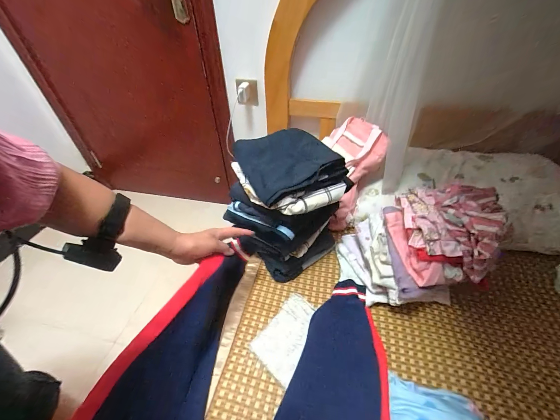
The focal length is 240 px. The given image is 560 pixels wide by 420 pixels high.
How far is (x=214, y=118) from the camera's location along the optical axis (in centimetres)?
109.8

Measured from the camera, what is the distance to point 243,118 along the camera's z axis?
105.2cm

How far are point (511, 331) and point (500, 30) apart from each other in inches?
28.64

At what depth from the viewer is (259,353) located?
1.612 ft

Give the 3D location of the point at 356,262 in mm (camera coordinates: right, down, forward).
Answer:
(197, 137, 624)

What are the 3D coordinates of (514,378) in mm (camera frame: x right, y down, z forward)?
(454, 327, 468)

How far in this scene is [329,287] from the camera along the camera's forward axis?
2.027ft

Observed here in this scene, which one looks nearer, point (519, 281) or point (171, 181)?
point (519, 281)

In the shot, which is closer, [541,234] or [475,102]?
[541,234]

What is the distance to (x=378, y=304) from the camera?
1.890 feet

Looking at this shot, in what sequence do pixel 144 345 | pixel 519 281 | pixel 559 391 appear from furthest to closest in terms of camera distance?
pixel 519 281
pixel 559 391
pixel 144 345

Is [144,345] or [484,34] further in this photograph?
[484,34]

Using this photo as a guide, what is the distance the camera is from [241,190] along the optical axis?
54.2 centimetres

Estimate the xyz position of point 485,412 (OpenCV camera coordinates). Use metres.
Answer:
(0.369, 0.365, 0.434)

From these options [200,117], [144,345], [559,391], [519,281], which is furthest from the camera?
[200,117]

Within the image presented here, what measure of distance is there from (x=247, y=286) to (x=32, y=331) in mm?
875

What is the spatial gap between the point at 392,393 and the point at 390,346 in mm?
97

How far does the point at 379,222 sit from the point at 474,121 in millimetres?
581

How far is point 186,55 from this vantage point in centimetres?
92.7

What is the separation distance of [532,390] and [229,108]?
1.196 meters

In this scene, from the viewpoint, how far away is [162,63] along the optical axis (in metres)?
0.959

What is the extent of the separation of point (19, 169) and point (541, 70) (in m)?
1.109

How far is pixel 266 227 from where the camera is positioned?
1.750ft
